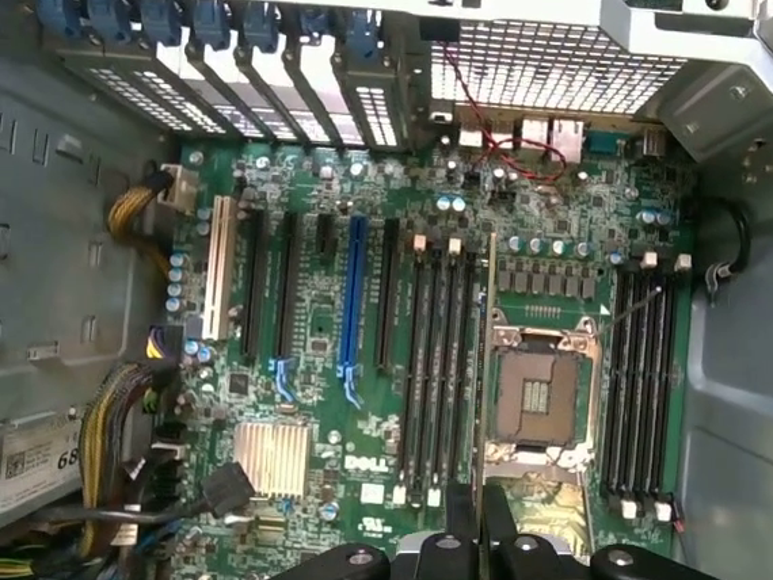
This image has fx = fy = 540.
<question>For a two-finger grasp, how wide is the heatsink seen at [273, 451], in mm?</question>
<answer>42 mm</answer>
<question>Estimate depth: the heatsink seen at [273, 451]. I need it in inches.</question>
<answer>12.6 in</answer>
